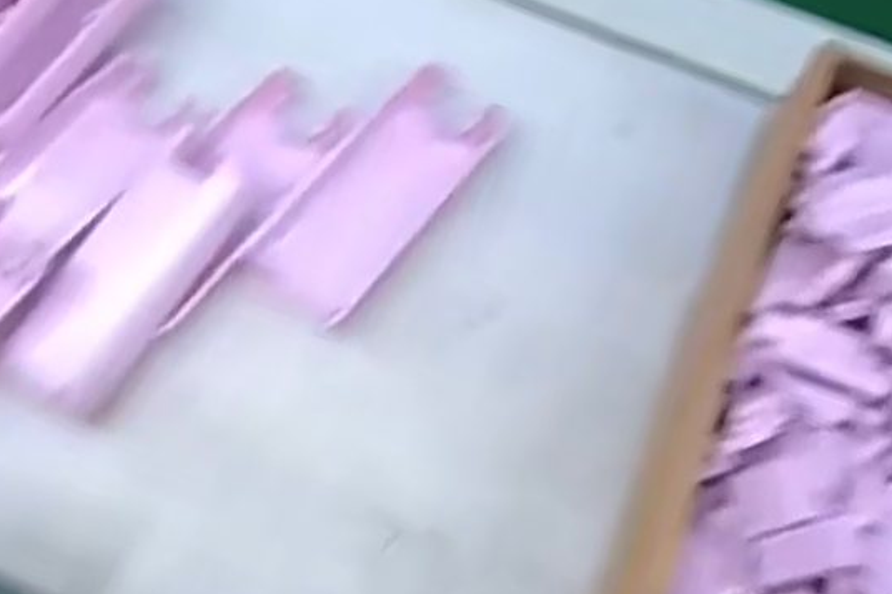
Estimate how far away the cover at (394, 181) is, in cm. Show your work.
Edge pixels: (447, 81), (273, 284)
Real size ~ 9.8 cm
Size in pixels = sqrt((447 - 273)**2 + (284 - 81)**2) = 267 px
Focal length ~ 1140 px
Depth = focal length * real size / size in pixels = 1140 * 9.8 / 267 = 41.8 cm
